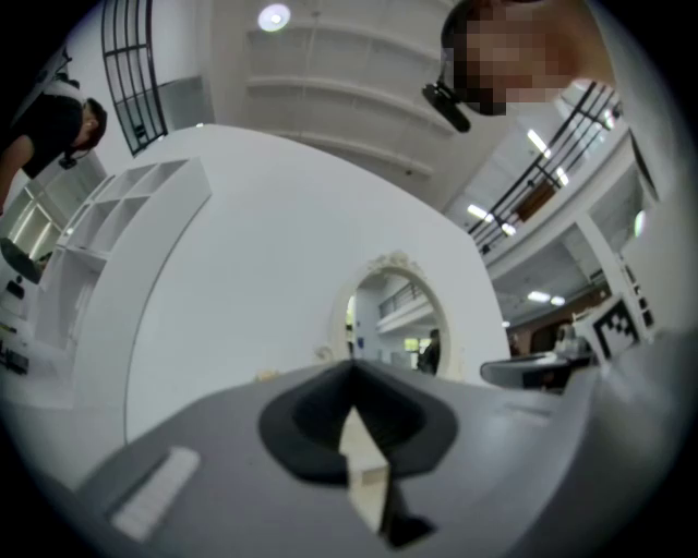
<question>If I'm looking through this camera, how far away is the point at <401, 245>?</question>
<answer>Around 34.0 inches.</answer>
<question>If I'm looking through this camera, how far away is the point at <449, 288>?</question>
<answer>Around 31.7 inches.</answer>
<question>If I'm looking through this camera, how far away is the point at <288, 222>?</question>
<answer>Around 29.3 inches.</answer>
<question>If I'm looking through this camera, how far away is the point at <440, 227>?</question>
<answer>Around 42.5 inches.</answer>
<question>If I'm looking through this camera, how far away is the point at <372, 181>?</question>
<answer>Around 45.2 inches.</answer>
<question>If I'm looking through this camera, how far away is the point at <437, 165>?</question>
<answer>Around 162.5 inches.</answer>
